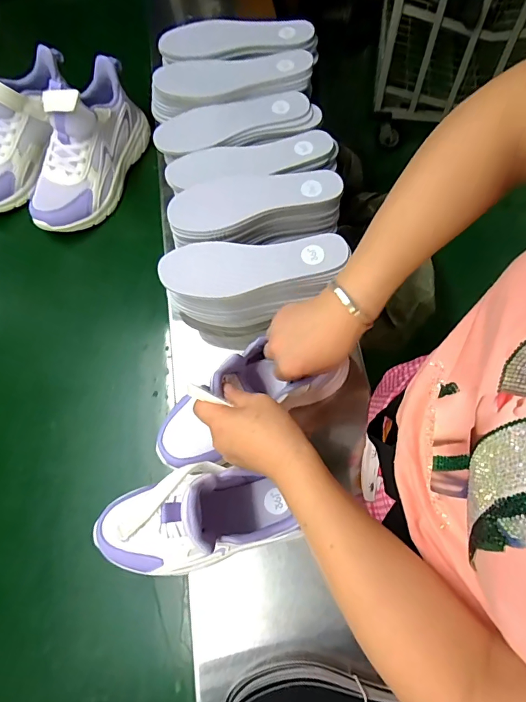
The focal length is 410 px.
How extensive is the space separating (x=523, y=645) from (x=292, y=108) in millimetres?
667

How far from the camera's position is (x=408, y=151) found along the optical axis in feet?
5.49

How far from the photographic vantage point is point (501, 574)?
180 millimetres

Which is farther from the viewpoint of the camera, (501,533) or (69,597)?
(69,597)

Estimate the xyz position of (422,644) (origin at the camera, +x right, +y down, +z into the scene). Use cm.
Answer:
(9.4, 17.2, 22.6)

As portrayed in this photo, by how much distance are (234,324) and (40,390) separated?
0.26 metres

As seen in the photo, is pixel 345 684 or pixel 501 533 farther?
pixel 345 684

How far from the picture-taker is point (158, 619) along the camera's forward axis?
43.7 cm

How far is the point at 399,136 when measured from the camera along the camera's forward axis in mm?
1650

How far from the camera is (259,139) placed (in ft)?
1.96

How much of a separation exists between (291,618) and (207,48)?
78.7cm

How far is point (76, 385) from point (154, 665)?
1.112 feet

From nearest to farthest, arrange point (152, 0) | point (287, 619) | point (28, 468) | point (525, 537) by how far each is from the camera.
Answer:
1. point (525, 537)
2. point (287, 619)
3. point (28, 468)
4. point (152, 0)

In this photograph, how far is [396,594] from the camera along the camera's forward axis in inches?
9.70

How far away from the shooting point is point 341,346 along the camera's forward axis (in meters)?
0.35

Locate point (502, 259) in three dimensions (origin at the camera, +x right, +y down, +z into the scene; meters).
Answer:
(0.635, -0.240, 1.056)

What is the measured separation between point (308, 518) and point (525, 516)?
0.15 metres

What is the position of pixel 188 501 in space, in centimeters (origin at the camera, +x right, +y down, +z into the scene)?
(-5.9, 12.2, 32.6)

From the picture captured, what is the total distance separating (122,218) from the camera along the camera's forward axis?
2.243 ft

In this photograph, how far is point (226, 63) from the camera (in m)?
0.64

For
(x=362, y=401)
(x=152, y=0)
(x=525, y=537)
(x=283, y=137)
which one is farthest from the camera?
(x=152, y=0)

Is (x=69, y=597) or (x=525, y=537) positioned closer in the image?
(x=525, y=537)

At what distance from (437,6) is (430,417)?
5.087 feet
